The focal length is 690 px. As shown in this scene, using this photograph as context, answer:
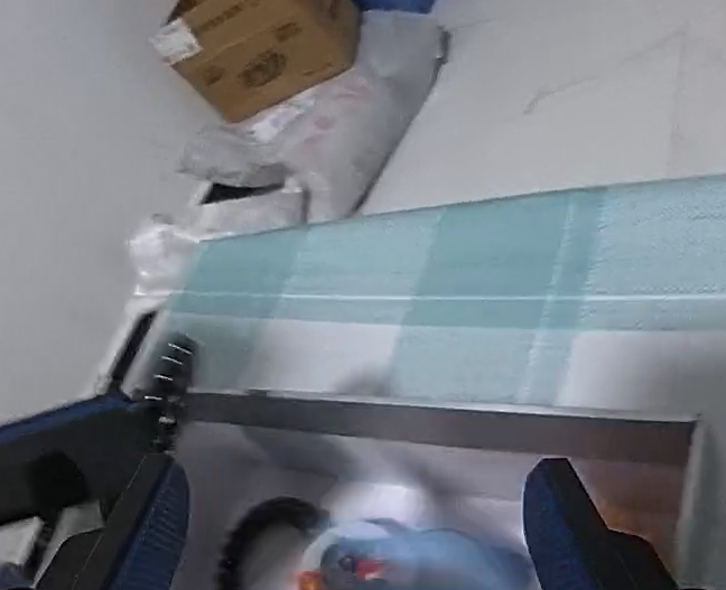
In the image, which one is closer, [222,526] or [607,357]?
[607,357]

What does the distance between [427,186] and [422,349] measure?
30.05 inches

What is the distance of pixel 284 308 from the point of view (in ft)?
0.999

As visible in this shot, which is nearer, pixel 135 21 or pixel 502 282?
pixel 502 282

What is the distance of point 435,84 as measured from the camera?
1123mm

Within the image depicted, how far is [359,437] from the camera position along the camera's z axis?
0.602 feet

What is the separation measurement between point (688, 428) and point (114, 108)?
1117 mm

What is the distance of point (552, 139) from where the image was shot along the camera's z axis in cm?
89.6

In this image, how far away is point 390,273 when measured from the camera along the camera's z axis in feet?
0.916

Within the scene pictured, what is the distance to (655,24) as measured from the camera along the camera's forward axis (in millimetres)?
900

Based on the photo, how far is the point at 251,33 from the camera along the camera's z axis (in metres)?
1.008

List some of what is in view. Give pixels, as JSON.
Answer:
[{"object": "black beaded bracelet", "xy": [252, 562]}, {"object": "light blue bracelet", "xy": [438, 562]}]

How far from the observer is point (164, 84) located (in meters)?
1.143

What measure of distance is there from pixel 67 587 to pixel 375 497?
14.5 centimetres

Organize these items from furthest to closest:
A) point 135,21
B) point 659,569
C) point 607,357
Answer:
point 135,21, point 607,357, point 659,569

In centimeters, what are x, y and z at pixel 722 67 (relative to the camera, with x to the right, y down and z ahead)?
(47.1, -29.7, 78.2)

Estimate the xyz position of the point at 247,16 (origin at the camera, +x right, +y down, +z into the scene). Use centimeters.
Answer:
(-17.7, -42.7, 98.6)

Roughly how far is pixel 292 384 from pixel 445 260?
78mm
